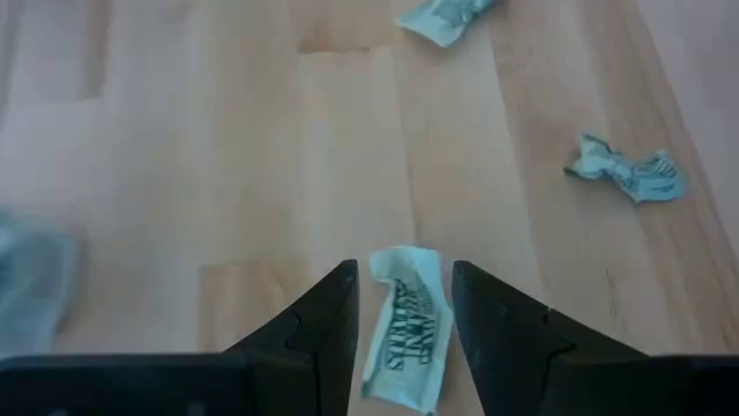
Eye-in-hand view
**From the fingertips, how far forward (along the gripper axis) is the pale green packet near (407, 356)?**
9mm.

**Check whether the end effector's approach axis comes within 20mm of the pale green packet near (407, 356).**
No.

